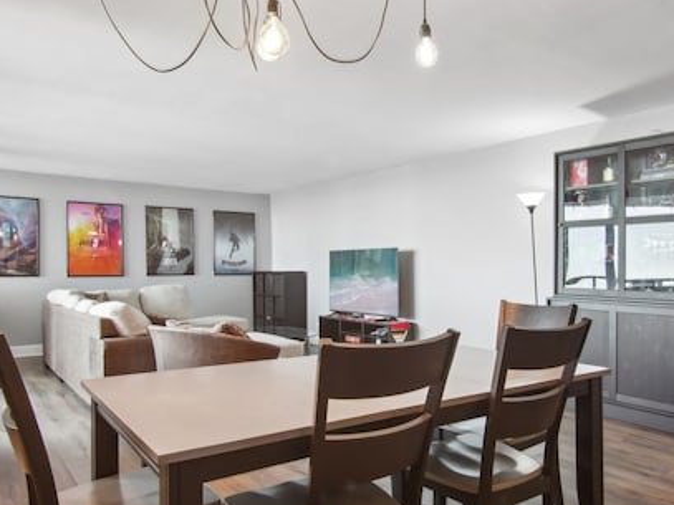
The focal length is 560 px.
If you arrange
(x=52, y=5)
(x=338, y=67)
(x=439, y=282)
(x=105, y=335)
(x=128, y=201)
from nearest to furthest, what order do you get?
(x=52, y=5) → (x=338, y=67) → (x=105, y=335) → (x=439, y=282) → (x=128, y=201)

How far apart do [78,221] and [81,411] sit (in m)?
3.82

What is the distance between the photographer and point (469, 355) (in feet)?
8.08

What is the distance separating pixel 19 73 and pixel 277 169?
3.50m

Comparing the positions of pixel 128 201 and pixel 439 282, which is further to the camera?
pixel 128 201

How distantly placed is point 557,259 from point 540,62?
173 cm

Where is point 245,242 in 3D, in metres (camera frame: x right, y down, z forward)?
(-1.40, -0.15, 8.98)

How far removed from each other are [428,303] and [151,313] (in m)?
3.55

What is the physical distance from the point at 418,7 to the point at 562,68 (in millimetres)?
1190

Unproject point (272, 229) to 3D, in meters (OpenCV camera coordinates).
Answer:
(-1.01, -0.37, 9.17)

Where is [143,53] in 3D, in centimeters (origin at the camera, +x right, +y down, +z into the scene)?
(-106, -109, 325)

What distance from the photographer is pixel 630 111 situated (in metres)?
4.10

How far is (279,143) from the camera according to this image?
216 inches

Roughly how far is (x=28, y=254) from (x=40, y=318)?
32.0 inches

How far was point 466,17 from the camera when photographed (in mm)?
2640

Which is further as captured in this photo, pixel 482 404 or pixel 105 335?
pixel 105 335

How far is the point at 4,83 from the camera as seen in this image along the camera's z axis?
387 cm

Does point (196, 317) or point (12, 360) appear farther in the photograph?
point (196, 317)

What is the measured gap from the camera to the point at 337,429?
145 centimetres

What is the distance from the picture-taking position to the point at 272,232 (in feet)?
30.1

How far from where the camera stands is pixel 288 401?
5.37ft

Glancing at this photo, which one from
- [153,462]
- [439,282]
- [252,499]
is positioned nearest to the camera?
[153,462]

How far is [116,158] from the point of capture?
20.8 feet
